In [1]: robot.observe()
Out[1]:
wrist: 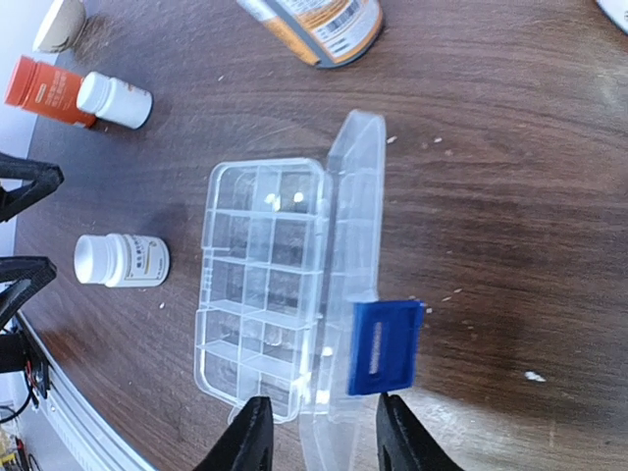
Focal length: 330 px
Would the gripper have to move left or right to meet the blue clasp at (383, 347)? right
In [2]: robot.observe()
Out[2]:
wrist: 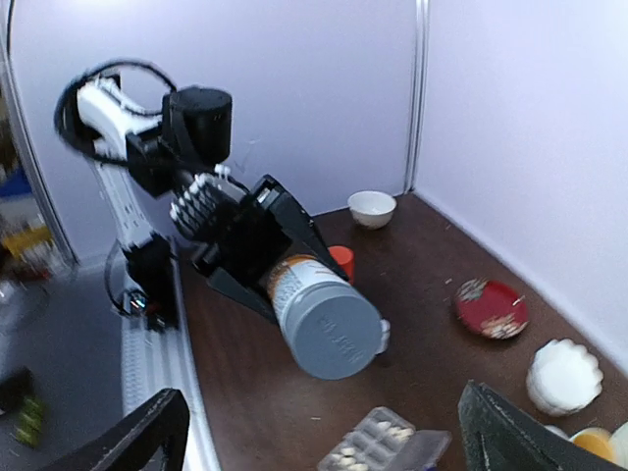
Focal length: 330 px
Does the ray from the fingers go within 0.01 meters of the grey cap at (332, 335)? no
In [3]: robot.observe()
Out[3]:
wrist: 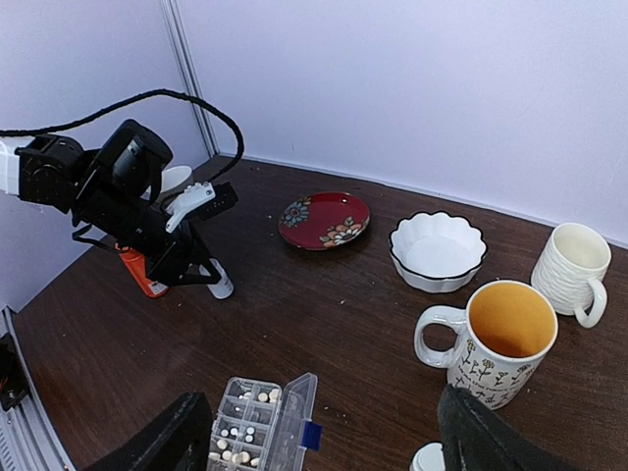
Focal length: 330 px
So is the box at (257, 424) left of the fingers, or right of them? left
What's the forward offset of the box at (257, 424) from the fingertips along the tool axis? 0.142 meters
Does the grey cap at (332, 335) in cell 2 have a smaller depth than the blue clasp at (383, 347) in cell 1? no
